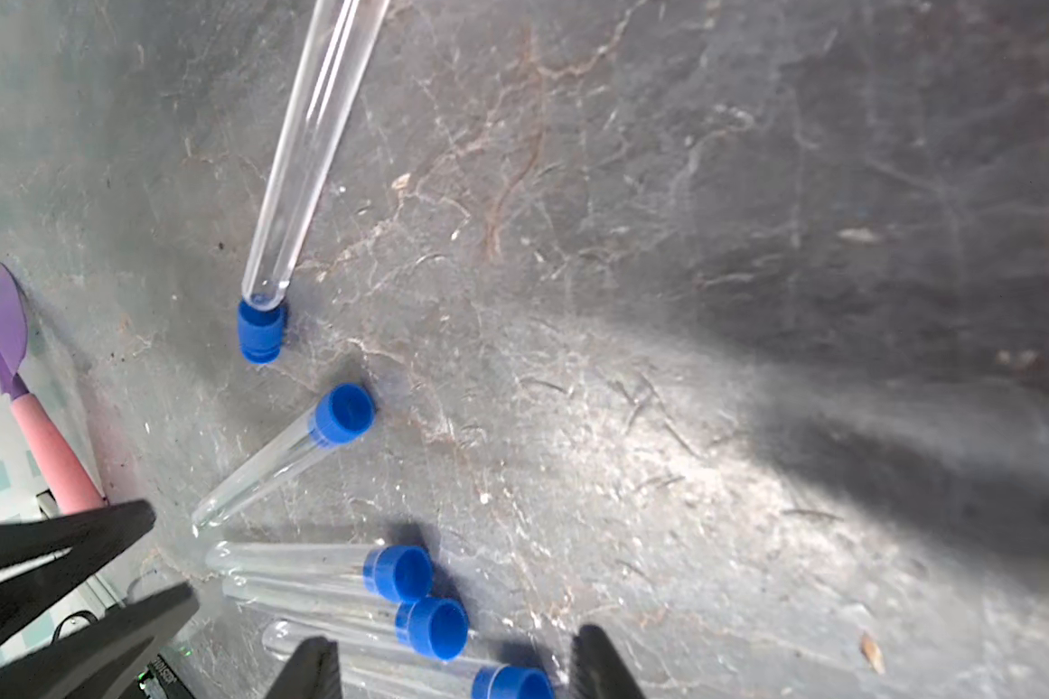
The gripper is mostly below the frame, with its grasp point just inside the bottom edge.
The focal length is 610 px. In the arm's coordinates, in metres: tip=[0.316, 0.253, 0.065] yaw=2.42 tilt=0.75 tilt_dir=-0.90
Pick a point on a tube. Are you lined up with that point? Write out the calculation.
Tube: pixel (343, 414)
Where the gripper would land if lowered straight down: (619, 523)
Error right in the picture: about -0.083 m
Error up in the picture: about 0.000 m
Picture right, in the arm's axes = (cos(yaw), sin(yaw)) = (cos(2.42), sin(2.42)) = (-0.751, 0.661)
Picture up, in the arm's axes = (-sin(yaw), cos(yaw)) = (-0.661, -0.751)
Move = error right * picture right + error up * picture up = -0.083 * (-0.751, 0.661) + 0.000 * (-0.661, -0.751) = (0.062, -0.055) m
Target = tip + move = (0.316, 0.253) + (0.062, -0.055) = (0.378, 0.198) m
Length of the move = sqrt(0.062^2 + (-0.055)^2) = 0.083 m
Lined up (within 0.02 m)? 0.083 >= 0.02, so no
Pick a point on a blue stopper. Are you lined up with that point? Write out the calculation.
Blue stopper: pixel (511, 693)
Where the gripper would land if lowered straight down: (619, 523)
Error right in the picture: about -0.020 m
Error up in the picture: about -0.054 m
Picture right, in the arm's axes = (cos(yaw), sin(yaw)) = (cos(2.42), sin(2.42)) = (-0.751, 0.661)
Picture up, in the arm's axes = (-sin(yaw), cos(yaw)) = (-0.661, -0.751)
Move = error right * picture right + error up * picture up = -0.020 * (-0.751, 0.661) + (-0.054) * (-0.661, -0.751) = (0.051, 0.027) m
Target = tip + move = (0.316, 0.253) + (0.051, 0.027) = (0.367, 0.280) m
Length of the move = sqrt(0.051^2 + 0.027^2) = 0.058 m
Lined up (within 0.02 m)? 0.058 >= 0.02, so no
